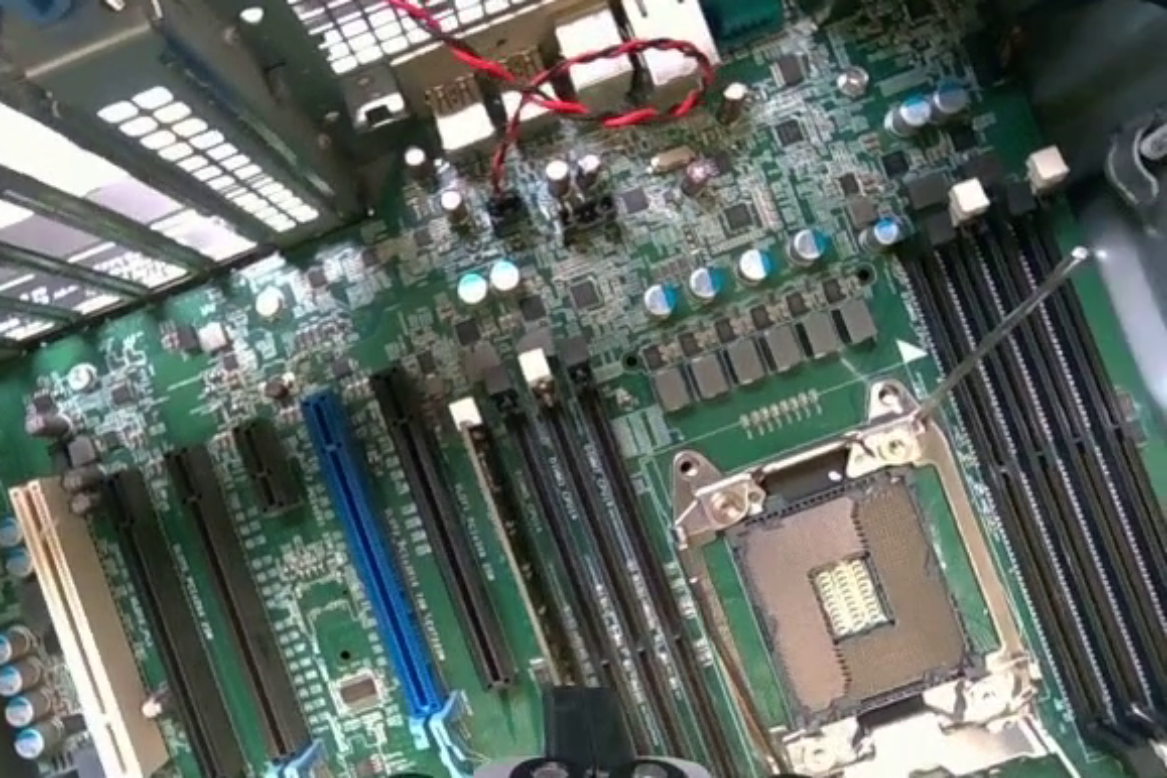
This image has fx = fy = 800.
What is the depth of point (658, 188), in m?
0.22
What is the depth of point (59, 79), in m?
0.12
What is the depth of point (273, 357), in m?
0.22
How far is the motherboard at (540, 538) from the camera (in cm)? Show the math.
Real size ≈ 31.5 cm
Opposite edges: (15, 678), (1137, 380)
Size in the image = √((1137 − 15)² + (678 − 380)²) = 1161 px
Depth = focal length × real size / size in the image = 800 × 31.5 / 1161 = 21.7 cm
